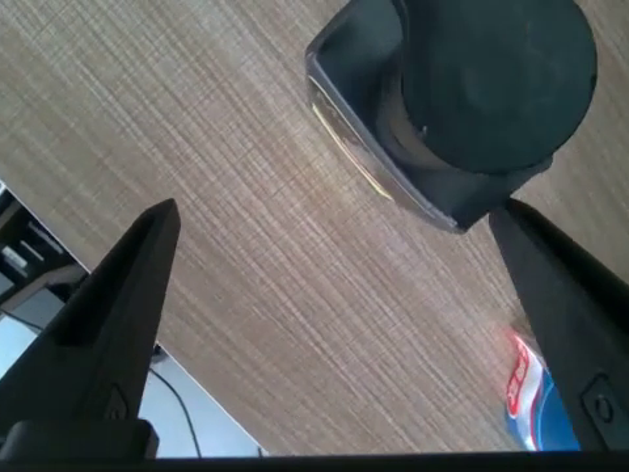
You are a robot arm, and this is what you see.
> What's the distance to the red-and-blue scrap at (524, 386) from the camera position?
approximately 20.1 centimetres
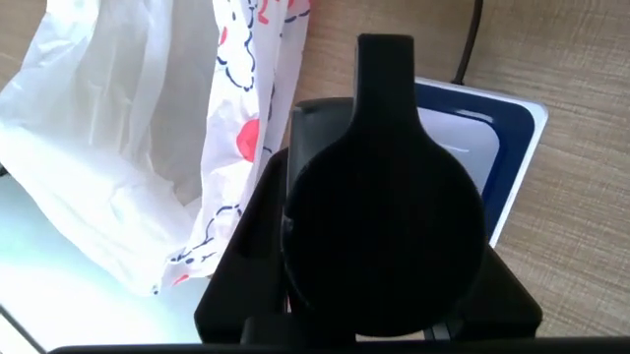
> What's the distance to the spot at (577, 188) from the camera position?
approximately 18.6 centimetres
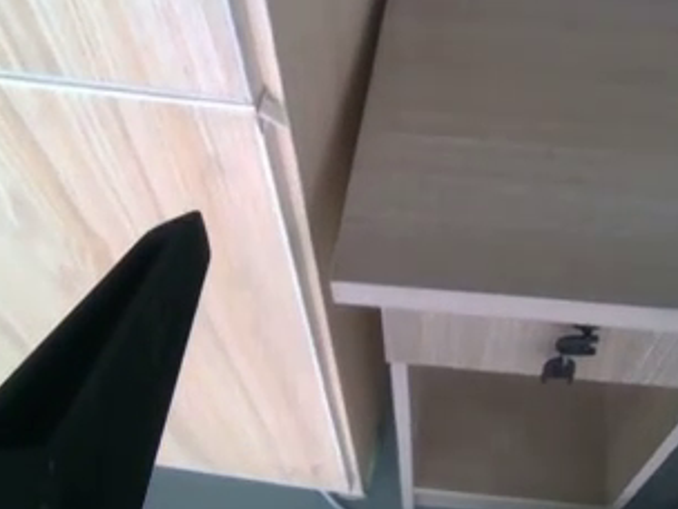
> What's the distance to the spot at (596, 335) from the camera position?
approximately 48.2 centimetres
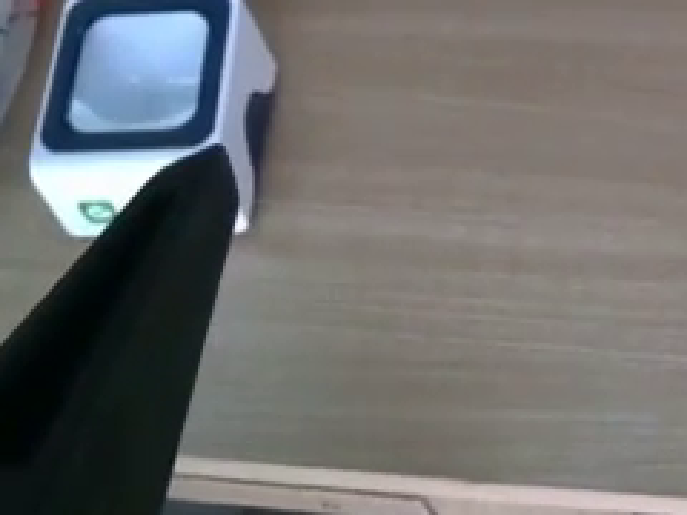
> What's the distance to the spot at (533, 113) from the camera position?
approximately 49.1 centimetres
